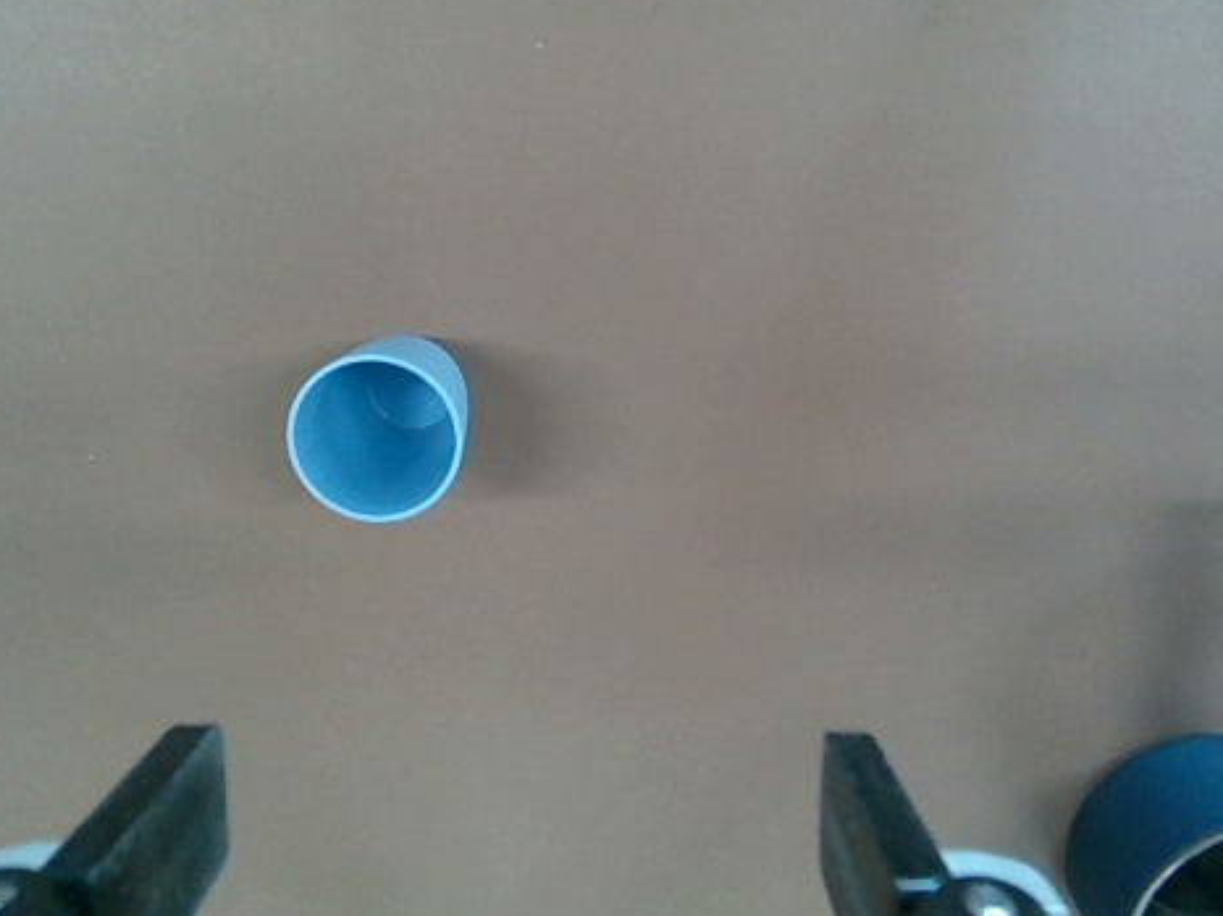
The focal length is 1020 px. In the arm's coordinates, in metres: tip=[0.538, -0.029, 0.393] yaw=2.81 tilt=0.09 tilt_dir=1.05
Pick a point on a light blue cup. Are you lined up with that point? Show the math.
Light blue cup: at (373, 434)
Going straight down, the gripper lands at: (584, 346)
Offset right in the picture ≈ -0.112 m
Offset up in the picture ≈ -0.043 m
Picture right, in the arm's axes = (cos(yaw), sin(yaw)) = (cos(2.81), sin(2.81)) = (-0.946, 0.326)
Picture up, in the arm's axes = (-sin(yaw), cos(yaw)) = (-0.326, -0.946)
Move = offset right · picture right + offset up · picture up = -0.112 · (-0.946, 0.326) + (-0.043) · (-0.326, -0.946) = (0.120, 0.004) m
Target = tip + move = (0.538, -0.029) + (0.120, 0.004) = (0.658, -0.025) m
Distance to move = √(0.120² + 0.004²) = 0.120 m
Lined up (within 0.02 m)? 0.120 ≥ 0.02, so no
